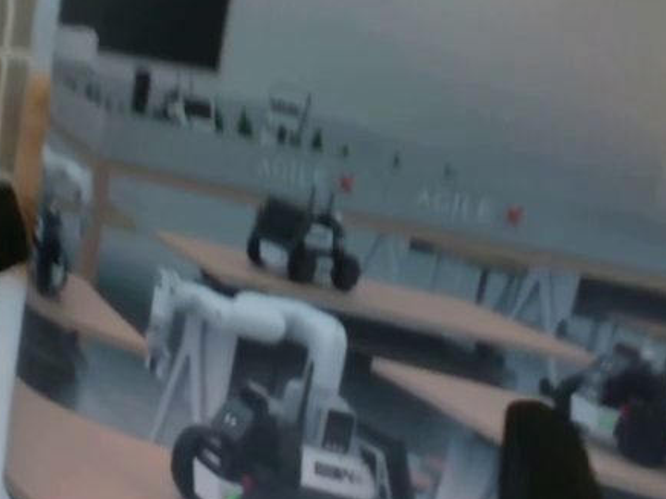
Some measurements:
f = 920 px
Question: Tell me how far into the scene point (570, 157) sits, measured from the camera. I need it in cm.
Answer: 17.3 centimeters

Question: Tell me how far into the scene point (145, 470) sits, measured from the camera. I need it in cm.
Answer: 23.1 centimeters

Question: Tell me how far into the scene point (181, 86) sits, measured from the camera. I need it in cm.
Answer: 21.7 centimeters

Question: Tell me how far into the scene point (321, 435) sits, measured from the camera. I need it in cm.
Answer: 20.0 centimeters

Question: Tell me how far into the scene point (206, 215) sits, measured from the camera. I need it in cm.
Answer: 21.4 centimeters

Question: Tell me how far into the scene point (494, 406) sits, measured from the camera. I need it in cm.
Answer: 18.0 centimeters

